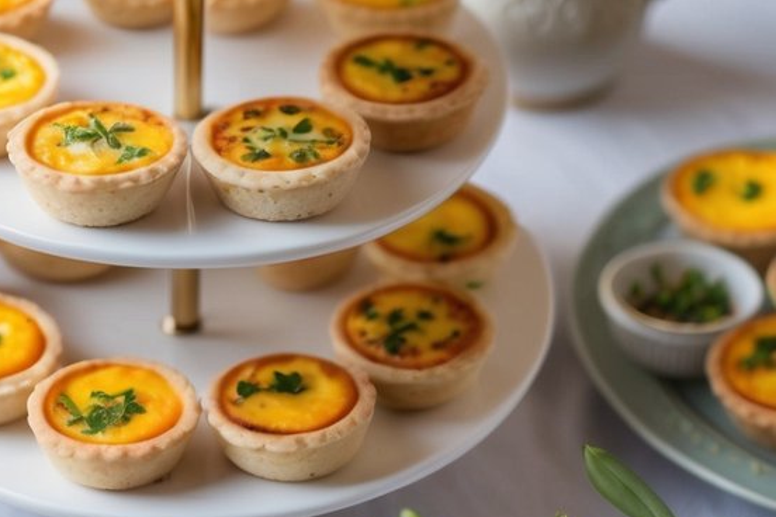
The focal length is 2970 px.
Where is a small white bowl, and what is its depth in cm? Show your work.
Pixel: (671, 335)
Endpoints: (609, 323), (759, 276)
Size in the image = √((759 - 609)² + (323 - 276)²) = 157 px
True size ≈ 5.7 cm
Distance = focal length · true size / size in the image = 2970 · 5.7 / 157 = 107.8 cm
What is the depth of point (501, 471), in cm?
105.6
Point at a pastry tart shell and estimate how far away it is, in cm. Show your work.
Pixel: (94, 188)
Endpoints: (11, 162), (166, 188)
Size in the image = √((166 - 11)² + (188 - 162)²) = 157 px
True size ≈ 5.1 cm
Distance = focal length · true size / size in the image = 2970 · 5.1 / 157 = 96.5 cm
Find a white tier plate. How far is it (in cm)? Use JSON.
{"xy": [203, 360], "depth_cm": 103.0}
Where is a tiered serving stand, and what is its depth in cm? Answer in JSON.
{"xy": [179, 90], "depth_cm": 102.5}
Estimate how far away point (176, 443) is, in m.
0.976
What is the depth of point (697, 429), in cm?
104.9
